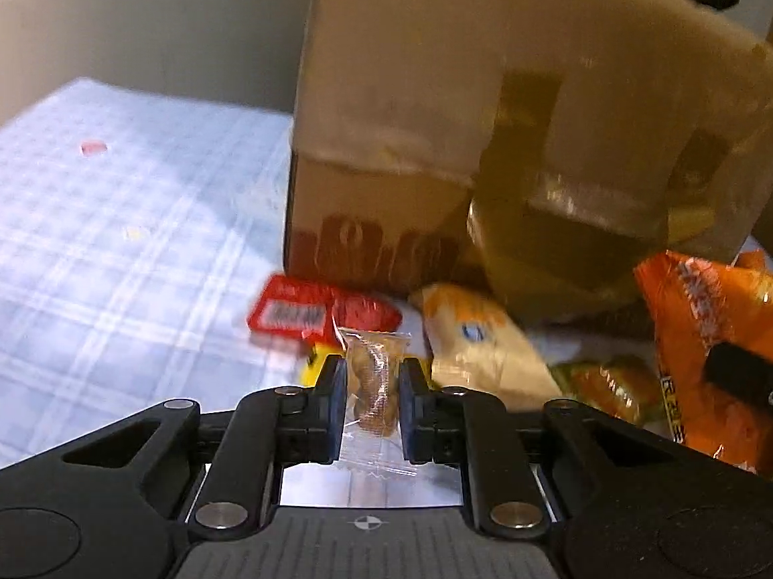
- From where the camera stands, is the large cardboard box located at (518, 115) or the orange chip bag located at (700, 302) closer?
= orange chip bag
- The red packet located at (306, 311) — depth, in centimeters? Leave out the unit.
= 26.9
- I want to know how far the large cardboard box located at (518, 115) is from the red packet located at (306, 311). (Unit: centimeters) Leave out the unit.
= 15.0
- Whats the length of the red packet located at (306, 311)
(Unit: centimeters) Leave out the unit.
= 7.7
